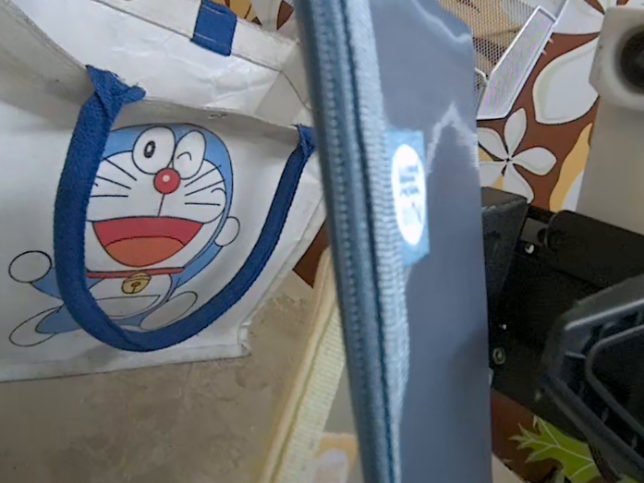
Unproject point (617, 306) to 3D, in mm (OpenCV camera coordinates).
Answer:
(72, 14, 145)

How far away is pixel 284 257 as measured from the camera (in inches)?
19.88

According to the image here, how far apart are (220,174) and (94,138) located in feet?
0.41

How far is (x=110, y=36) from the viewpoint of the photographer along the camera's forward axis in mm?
467

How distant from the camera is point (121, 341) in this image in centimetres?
42.0

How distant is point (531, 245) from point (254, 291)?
32.2 centimetres

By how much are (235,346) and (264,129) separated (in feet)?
0.74

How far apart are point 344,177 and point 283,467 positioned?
0.238 feet

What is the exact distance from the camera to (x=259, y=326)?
629mm

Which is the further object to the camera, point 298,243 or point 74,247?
point 298,243

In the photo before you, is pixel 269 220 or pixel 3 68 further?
pixel 269 220

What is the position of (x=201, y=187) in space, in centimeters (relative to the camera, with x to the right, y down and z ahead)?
(-8.0, -3.6, 43.3)

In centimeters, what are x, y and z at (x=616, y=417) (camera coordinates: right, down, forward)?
(7.7, 4.2, 15.8)

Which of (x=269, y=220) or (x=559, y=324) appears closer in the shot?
(x=559, y=324)

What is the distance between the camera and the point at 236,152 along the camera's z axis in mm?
439

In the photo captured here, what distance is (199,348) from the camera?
54.3cm

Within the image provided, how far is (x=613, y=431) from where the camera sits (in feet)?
0.52

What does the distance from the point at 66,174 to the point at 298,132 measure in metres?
0.15

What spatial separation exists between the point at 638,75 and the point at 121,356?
41.1 centimetres

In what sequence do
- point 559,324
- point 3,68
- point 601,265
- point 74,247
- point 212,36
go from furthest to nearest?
1. point 212,36
2. point 74,247
3. point 3,68
4. point 601,265
5. point 559,324

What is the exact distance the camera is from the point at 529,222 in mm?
230

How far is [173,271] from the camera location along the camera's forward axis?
1.499 ft

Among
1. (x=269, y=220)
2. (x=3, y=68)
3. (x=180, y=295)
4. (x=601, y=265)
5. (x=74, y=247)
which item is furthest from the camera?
(x=180, y=295)
